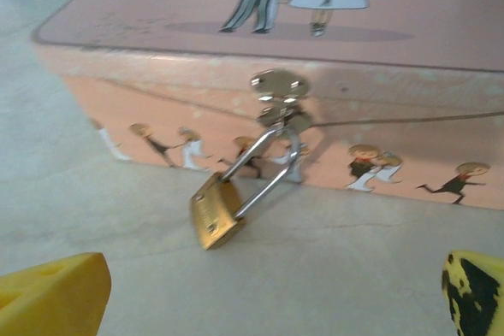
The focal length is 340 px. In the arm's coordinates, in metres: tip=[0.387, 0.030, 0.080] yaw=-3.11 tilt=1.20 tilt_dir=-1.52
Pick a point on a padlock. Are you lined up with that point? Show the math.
Padlock: pixel (216, 210)
Going straight down, the gripper lands at: (284, 332)
Gap right in the picture ≈ -0.031 m
Gap up in the picture ≈ 0.047 m
Picture right, in the arm's axes = (cos(yaw), sin(yaw)) = (cos(-3.11), sin(-3.11)) = (-1.000, -0.032)
Picture up, in the arm's axes = (-sin(yaw), cos(yaw)) = (0.032, -1.000)
Move = gap right × picture right + gap up × picture up = -0.031 × (-1.000, -0.032) + 0.047 × (0.032, -1.000) = (0.033, -0.046) m
New position = tip + move = (0.387, 0.030) + (0.033, -0.046) = (0.420, -0.016) m
Length of the move = √(0.033² + (-0.046)²) = 0.057 m
Lined up (within 0.02 m)? 0.057 ≥ 0.02, so no
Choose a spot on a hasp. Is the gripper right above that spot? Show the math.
Hasp: pixel (278, 91)
Going straight down, the gripper lands at: (284, 332)
Gap right in the picture ≈ 0.002 m
Gap up in the picture ≈ 0.070 m
Picture right, in the arm's axes = (cos(yaw), sin(yaw)) = (cos(-3.11), sin(-3.11)) = (-1.000, -0.032)
Picture up, in the arm's axes = (-sin(yaw), cos(yaw)) = (0.032, -1.000)
Move = gap right × picture right + gap up × picture up = 0.002 × (-1.000, -0.032) + 0.070 × (0.032, -1.000) = (0.000, -0.070) m
New position = tip + move = (0.387, 0.030) + (0.000, -0.070) = (0.387, -0.040) m
Length of the move = √(0.000² + (-0.070)²) = 0.070 m
Lined up (within 0.02 m)? 0.070 ≥ 0.02, so no
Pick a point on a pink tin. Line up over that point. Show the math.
Pink tin: pixel (411, 31)
Going straight down, the gripper lands at: (284, 332)
Gap right in the picture ≈ 0.056 m
Gap up in the picture ≈ 0.084 m
Picture right, in the arm's axes = (cos(yaw), sin(yaw)) = (cos(-3.11), sin(-3.11)) = (-1.000, -0.032)
Picture up, in the arm's axes = (-sin(yaw), cos(yaw)) = (0.032, -1.000)
Move = gap right × picture right + gap up × picture up = 0.056 × (-1.000, -0.032) + 0.084 × (0.032, -1.000) = (-0.053, -0.086) m
New position = tip + move = (0.387, 0.030) + (-0.053, -0.086) = (0.334, -0.056) m
Length of the move = √((-0.053)² + (-0.086)²) = 0.101 m
Already lined up (within 0.02 m)? 0.101 ≥ 0.02, so no
